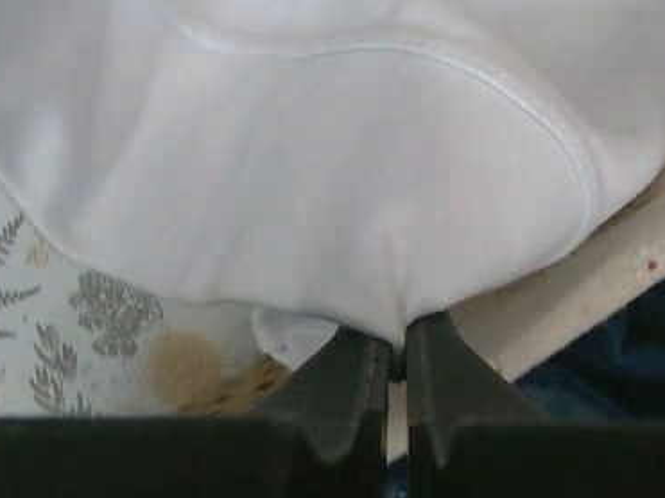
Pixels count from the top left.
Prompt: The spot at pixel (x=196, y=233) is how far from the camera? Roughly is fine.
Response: 0.14m.

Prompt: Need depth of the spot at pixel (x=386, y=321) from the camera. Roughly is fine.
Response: 0.11m.

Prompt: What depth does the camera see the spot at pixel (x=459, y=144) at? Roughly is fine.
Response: 0.13m.

